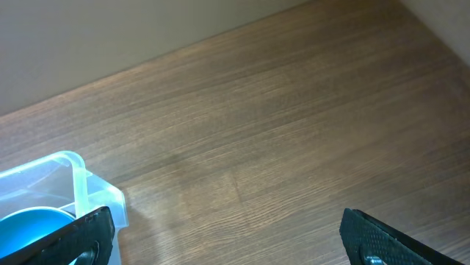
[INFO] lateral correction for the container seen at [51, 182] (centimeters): 24.4 left
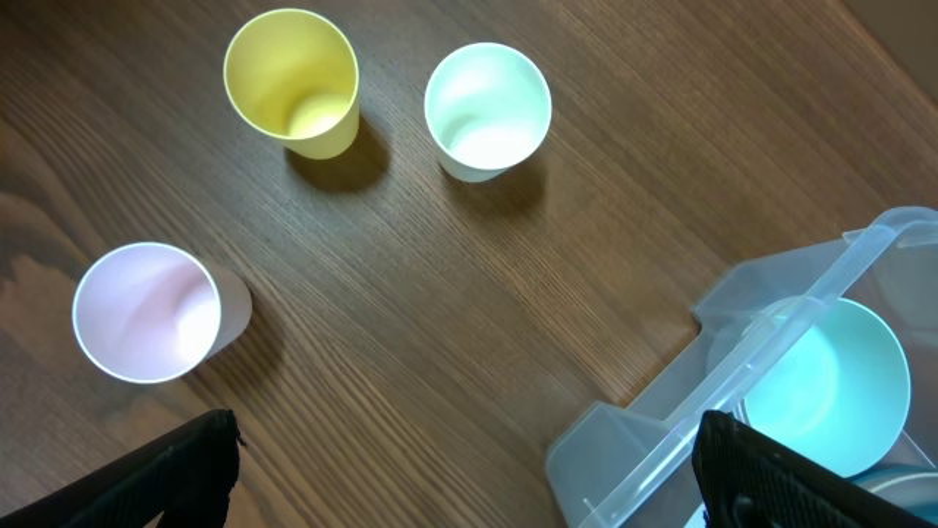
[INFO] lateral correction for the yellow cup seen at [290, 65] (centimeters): 12.1 left
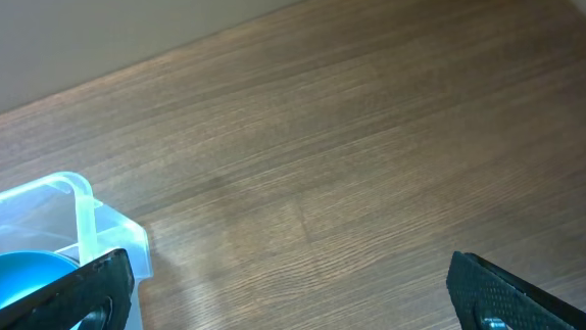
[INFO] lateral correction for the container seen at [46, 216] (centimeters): 24.3 left
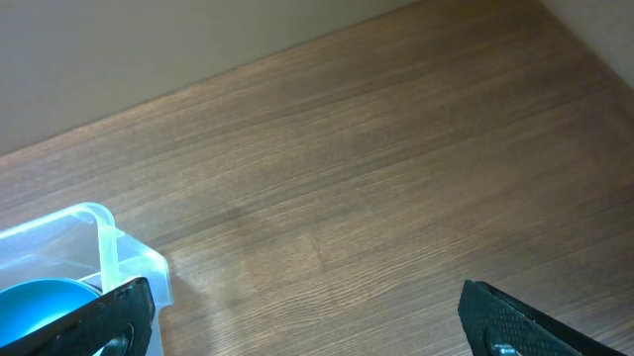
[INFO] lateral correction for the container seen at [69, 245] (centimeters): 24.5 left
